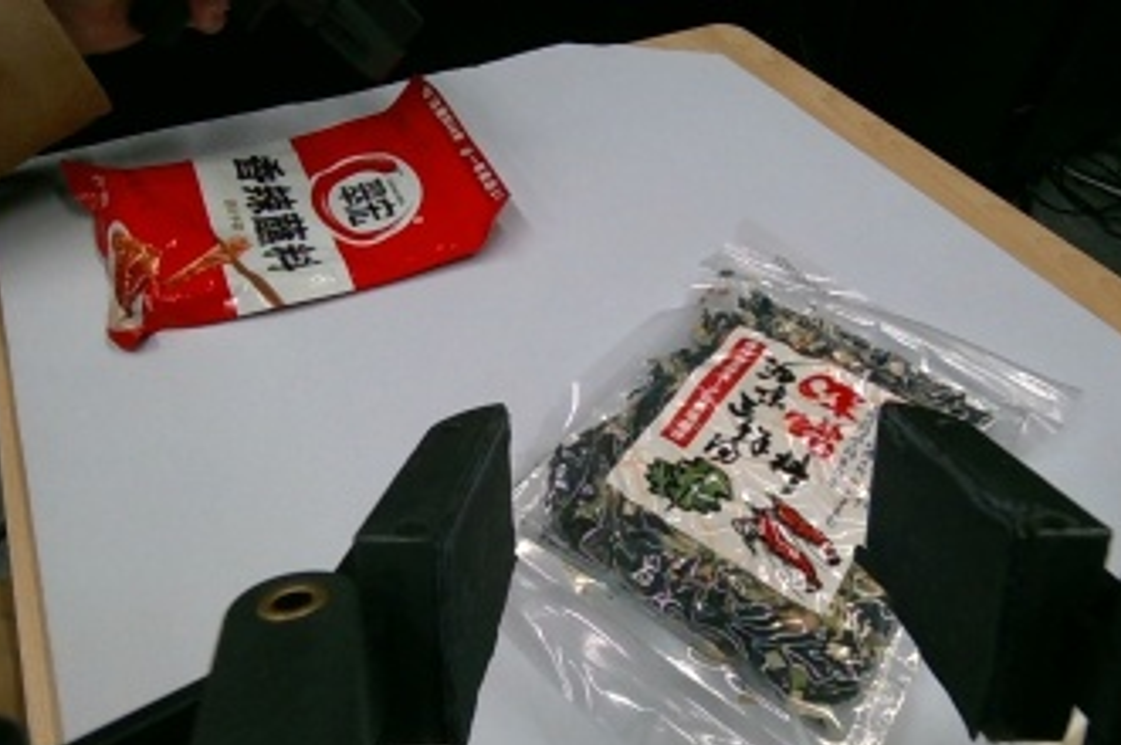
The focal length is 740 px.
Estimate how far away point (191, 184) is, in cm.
41.2
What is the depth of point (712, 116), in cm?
52.6
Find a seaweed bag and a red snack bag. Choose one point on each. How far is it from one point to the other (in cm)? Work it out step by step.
Seaweed bag: pixel (692, 502), depth ≈ 29.6 cm
Red snack bag: pixel (279, 225), depth ≈ 40.9 cm
Gap in the image plane ≈ 26.1 cm
Depth gap = 40.9 − 29.6 = 11.3 cm
Distance = √(gap in the image plane² + depth gap²) = √(26.1² + 11.3²) = 28.4 cm
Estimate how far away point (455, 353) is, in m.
0.364
